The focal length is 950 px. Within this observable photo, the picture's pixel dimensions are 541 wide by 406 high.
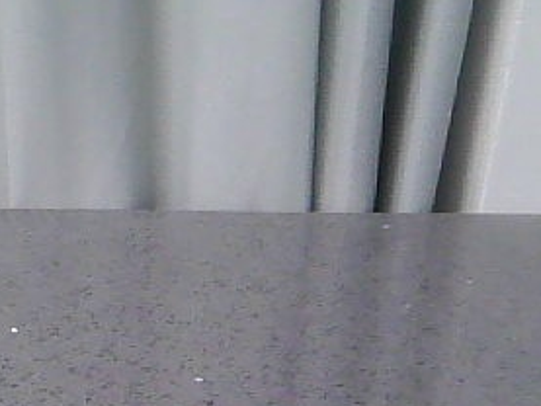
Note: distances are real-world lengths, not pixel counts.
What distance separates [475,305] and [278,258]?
0.137m

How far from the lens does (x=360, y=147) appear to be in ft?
2.433

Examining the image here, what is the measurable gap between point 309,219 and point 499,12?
20.1 cm

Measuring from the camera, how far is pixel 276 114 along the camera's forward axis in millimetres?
726

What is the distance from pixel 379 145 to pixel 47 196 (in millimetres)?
260

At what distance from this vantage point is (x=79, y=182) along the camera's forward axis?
731 millimetres

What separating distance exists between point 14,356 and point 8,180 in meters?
0.237

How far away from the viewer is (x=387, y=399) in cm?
51.6

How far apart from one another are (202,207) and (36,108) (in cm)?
15.0

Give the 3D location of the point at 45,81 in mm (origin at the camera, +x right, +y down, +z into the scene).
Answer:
(-165, -90, 698)

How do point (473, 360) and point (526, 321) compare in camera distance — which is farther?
point (526, 321)

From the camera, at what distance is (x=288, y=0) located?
69.1 centimetres

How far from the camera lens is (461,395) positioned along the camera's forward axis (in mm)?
526

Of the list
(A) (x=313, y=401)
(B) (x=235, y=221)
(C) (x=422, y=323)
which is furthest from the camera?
(B) (x=235, y=221)

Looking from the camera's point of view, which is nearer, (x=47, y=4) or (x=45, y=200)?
(x=47, y=4)

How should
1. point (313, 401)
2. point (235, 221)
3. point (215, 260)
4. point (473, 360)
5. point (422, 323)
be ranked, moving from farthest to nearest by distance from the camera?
1. point (235, 221)
2. point (215, 260)
3. point (422, 323)
4. point (473, 360)
5. point (313, 401)

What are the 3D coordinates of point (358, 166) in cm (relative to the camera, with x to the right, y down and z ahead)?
(6.7, -2.7, 74.8)

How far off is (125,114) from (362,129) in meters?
0.178

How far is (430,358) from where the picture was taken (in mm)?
560

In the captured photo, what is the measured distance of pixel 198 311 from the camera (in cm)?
59.2

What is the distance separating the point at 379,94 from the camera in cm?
73.1

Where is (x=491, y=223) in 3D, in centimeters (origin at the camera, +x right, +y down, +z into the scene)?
(16.9, 1.7, 76.2)

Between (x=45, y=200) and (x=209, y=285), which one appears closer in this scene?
(x=209, y=285)
